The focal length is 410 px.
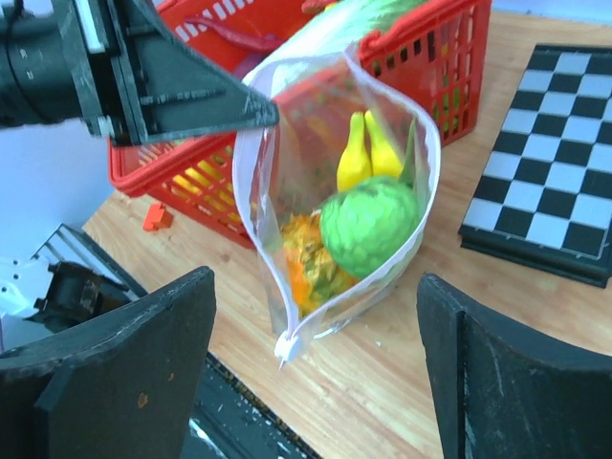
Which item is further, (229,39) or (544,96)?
(229,39)

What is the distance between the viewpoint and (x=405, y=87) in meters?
0.447

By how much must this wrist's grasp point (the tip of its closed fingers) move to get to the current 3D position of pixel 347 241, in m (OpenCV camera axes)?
(0.024, -0.010, 0.114)

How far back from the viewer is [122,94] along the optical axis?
230 mm

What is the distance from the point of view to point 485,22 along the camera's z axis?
0.408 m

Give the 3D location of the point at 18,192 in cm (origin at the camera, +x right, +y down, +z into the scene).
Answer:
(-52.0, -6.7, 77.0)

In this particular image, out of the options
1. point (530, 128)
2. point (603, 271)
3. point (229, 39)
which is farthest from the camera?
point (229, 39)

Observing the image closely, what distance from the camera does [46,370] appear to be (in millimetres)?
66

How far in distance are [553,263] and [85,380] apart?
461 mm

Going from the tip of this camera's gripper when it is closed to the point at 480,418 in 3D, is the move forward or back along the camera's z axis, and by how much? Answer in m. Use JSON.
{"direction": "back", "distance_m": 0.067}

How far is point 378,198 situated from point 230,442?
1.284ft

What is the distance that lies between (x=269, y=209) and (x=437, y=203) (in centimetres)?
33.3

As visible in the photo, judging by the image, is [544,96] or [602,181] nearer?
[602,181]

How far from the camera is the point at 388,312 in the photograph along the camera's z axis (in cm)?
49.8

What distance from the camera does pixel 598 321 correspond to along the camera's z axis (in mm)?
403

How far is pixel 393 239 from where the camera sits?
255mm

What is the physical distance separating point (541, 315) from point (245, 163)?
0.362 meters

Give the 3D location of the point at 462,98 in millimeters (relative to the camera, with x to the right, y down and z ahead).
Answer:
(195, -164, 497)

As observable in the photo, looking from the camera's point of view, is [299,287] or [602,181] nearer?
[299,287]

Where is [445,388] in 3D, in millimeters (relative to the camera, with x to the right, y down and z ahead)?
(38, 43, 109)

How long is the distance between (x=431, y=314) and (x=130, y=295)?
2.091ft

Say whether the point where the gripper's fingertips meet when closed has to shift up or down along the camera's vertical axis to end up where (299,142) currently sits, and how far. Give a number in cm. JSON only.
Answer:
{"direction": "up", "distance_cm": 7.9}

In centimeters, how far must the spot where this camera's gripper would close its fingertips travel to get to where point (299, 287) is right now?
14.6

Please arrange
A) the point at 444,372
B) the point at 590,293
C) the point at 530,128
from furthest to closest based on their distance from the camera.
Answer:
the point at 530,128 → the point at 590,293 → the point at 444,372

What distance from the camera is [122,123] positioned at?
0.240 metres

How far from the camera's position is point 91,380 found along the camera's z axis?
7.7 centimetres

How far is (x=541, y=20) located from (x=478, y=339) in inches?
28.22
